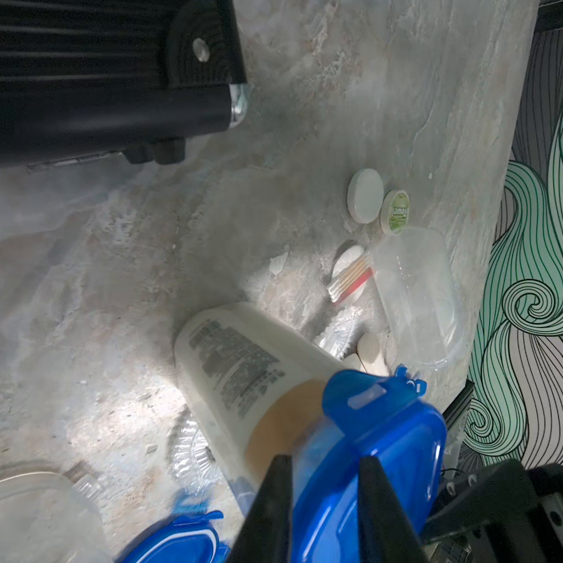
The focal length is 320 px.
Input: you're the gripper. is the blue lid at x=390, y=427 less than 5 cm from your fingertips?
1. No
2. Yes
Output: 2.
